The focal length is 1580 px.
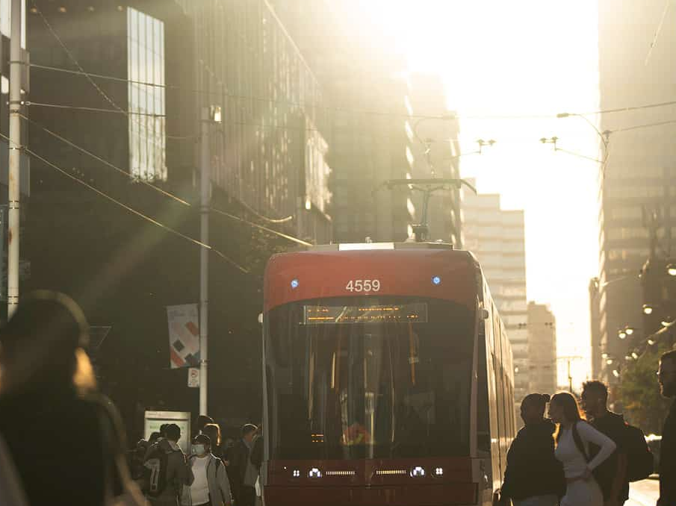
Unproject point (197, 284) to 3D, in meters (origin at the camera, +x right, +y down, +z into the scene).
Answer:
(-4.76, 1.08, 53.91)

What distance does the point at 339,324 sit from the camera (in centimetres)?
1720

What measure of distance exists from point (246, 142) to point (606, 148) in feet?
90.4

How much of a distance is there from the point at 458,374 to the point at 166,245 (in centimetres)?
3855

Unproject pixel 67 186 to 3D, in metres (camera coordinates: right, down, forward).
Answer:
(-10.83, -2.67, 64.10)

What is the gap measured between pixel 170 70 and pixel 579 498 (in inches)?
2320

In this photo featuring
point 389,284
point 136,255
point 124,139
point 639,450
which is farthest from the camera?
point 124,139

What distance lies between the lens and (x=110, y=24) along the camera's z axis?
66870 millimetres

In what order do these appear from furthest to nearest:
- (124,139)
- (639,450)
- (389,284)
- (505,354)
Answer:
(124,139) → (505,354) → (389,284) → (639,450)

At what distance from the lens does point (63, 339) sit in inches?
164

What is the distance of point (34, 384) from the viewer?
4.12 metres

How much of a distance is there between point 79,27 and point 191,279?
1747 cm

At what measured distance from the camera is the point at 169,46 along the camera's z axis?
6957 centimetres

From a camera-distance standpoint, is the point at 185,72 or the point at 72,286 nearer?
the point at 72,286

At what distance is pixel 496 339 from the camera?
20.6 m

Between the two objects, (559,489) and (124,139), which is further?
(124,139)

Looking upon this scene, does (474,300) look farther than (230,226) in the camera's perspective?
No

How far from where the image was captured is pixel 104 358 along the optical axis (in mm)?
53506

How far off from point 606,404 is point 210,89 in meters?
60.5

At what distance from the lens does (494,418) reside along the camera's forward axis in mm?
18457

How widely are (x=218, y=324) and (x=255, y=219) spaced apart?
10.7 metres

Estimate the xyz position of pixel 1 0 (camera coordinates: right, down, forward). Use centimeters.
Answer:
(-1009, -759, 4836)

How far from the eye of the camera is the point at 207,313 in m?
46.0
